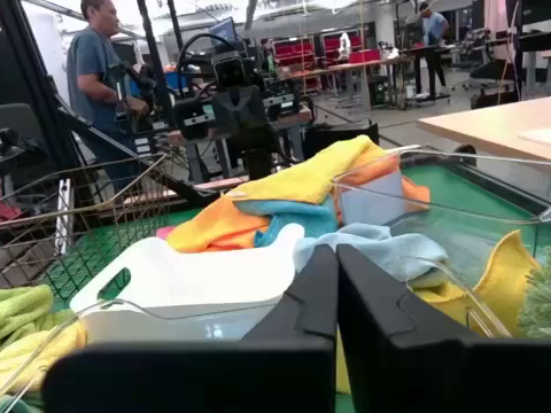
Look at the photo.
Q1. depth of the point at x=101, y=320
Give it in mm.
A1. 318 mm.

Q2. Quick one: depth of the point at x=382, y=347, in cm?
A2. 6.1 cm.

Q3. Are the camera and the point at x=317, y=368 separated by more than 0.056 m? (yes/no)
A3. No.

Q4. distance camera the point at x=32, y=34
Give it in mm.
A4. 648 mm.

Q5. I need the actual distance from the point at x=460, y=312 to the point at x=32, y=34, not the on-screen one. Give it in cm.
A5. 75.8 cm.

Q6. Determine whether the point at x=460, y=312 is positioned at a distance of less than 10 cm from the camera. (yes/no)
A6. No.

